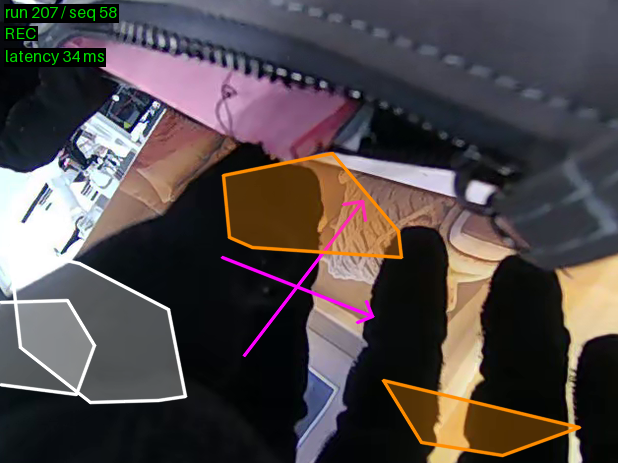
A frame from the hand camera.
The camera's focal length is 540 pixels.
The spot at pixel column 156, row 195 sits 42.3in from the camera.
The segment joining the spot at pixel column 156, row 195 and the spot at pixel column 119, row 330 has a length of 41.2in.
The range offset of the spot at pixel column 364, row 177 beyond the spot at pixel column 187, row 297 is 26.7in.
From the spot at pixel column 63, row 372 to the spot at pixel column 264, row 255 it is 1.3in.
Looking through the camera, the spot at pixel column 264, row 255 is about 3.3in away.
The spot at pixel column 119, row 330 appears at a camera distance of 2.6in.
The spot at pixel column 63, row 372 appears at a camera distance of 2.4in.
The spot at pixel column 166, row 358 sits 2.6in from the camera.
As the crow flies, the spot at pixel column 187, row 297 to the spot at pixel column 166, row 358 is 0.4in.
